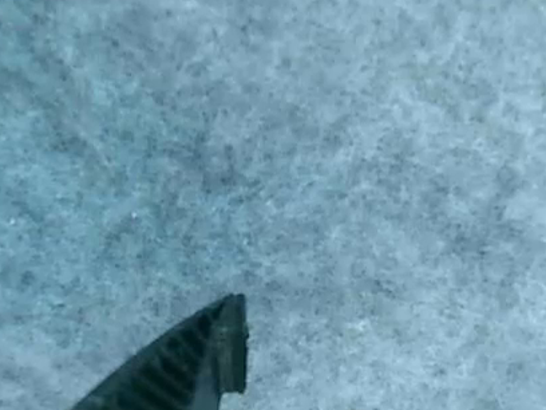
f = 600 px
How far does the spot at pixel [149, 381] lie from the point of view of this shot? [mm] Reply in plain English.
In this image, the depth of the spot at pixel [149, 381] is roughly 100 mm.

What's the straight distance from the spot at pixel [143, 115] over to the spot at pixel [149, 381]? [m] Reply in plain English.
A straight line from the spot at pixel [143, 115] to the spot at pixel [149, 381] would be 0.05 m long.

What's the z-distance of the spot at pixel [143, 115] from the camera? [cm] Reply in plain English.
From where the picture was taken, the spot at pixel [143, 115] is about 13 cm away.

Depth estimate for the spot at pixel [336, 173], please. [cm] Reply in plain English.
The spot at pixel [336, 173] sits 13 cm from the camera.

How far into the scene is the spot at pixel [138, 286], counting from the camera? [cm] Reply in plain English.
Relative to the camera, the spot at pixel [138, 286] sits at a depth of 13 cm.

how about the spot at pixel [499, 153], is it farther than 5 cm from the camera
yes

